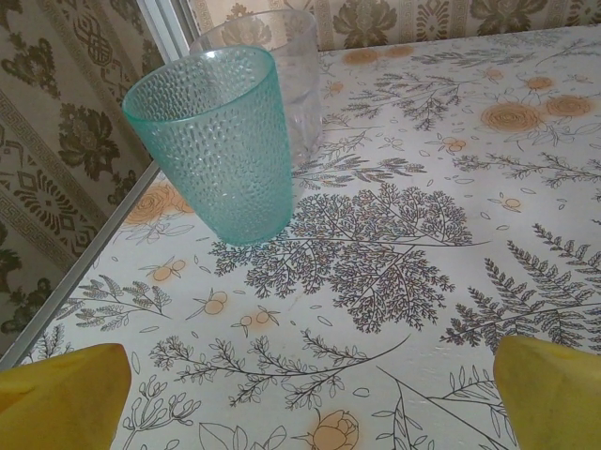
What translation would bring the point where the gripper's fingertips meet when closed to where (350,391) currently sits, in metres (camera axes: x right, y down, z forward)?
(0.019, 0.038, 0.065)

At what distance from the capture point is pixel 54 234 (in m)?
0.31

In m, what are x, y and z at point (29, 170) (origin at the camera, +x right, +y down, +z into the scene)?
(-0.217, -0.044, 0.286)

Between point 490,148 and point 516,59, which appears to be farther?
point 516,59

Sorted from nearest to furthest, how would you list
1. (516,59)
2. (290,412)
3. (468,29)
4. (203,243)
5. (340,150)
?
1. (290,412)
2. (203,243)
3. (340,150)
4. (516,59)
5. (468,29)

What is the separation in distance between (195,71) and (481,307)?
0.638 feet

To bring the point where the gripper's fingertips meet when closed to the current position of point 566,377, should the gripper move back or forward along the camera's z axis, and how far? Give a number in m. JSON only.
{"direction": "back", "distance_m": 0.024}

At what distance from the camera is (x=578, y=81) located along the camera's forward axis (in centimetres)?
28.7

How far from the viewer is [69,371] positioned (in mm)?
76

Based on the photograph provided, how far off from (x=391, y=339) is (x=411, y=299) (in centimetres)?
2.5

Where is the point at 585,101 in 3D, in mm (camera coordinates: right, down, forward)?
(208, -92, 267)

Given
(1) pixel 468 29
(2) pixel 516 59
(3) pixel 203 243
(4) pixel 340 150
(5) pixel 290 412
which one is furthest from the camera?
(1) pixel 468 29

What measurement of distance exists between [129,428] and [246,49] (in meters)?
0.20

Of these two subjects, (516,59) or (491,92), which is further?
(516,59)

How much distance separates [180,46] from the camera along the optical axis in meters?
0.43

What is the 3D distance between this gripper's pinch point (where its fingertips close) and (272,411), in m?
0.08

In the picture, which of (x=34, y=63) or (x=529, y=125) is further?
(x=34, y=63)

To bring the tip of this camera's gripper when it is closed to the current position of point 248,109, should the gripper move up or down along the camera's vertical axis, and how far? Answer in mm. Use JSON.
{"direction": "up", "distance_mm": 85}

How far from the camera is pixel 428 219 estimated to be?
218mm

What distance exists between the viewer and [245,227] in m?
0.21

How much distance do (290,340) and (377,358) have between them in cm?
4.3

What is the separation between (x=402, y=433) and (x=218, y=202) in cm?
13.7

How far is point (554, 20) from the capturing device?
0.36 meters

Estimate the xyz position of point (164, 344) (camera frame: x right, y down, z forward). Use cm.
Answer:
(-7.4, 6.3, 19.3)

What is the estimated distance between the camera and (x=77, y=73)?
0.33 metres

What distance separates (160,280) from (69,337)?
5.8 centimetres

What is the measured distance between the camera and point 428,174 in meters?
0.24
